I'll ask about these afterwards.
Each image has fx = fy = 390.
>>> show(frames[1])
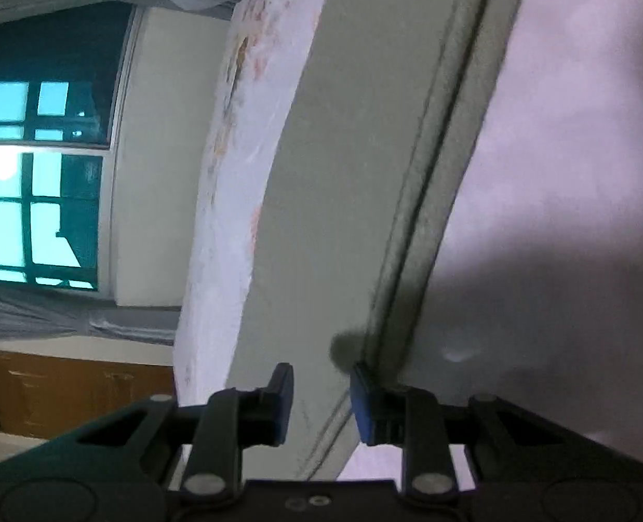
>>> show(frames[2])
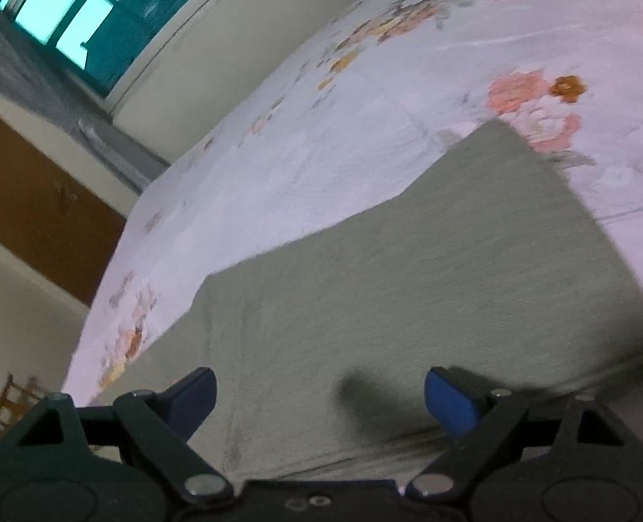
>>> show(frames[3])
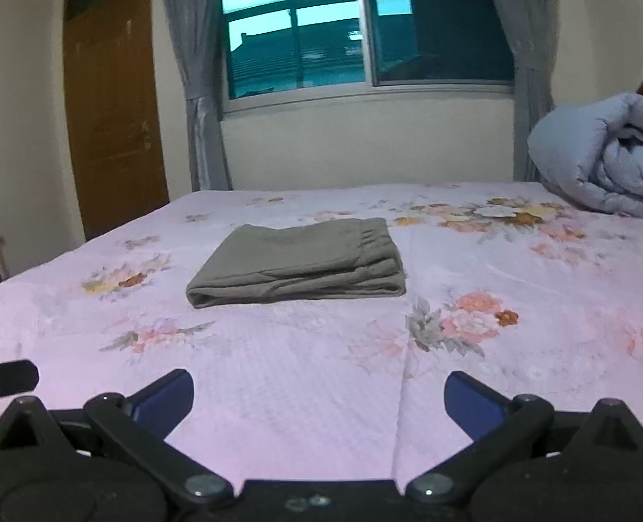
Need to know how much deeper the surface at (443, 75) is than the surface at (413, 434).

4.9 ft

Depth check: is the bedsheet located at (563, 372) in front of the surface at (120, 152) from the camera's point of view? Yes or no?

Yes

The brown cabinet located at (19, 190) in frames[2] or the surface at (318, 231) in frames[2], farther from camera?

The brown cabinet located at (19, 190) in frames[2]

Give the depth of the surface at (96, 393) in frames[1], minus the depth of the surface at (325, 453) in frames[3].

6.0 ft

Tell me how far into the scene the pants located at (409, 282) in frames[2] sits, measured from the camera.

0.7 ft

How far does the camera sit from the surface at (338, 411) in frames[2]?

0.7 ft

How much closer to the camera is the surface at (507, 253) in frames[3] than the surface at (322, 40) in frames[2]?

1.0 ft

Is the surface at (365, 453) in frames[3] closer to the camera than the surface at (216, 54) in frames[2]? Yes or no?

Yes

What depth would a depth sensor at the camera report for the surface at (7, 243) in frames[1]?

5.3 ft

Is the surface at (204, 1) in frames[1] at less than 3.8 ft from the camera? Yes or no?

Yes

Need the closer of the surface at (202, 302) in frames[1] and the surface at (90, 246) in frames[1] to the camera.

The surface at (202, 302) in frames[1]

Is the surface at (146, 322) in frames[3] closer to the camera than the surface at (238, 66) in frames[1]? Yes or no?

Yes

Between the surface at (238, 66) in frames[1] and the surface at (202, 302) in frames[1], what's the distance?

1.6 ft

